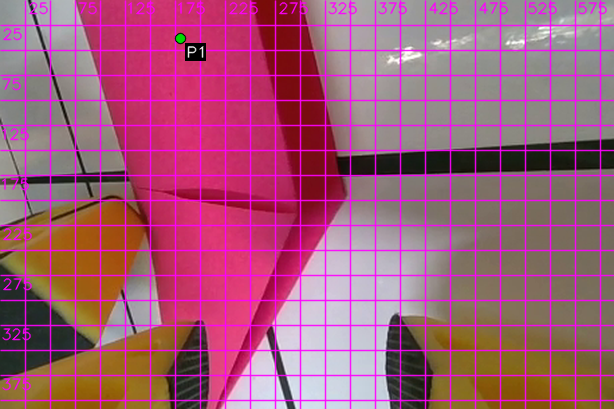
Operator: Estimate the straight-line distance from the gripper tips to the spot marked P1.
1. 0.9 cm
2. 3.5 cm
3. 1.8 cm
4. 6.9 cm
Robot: 4
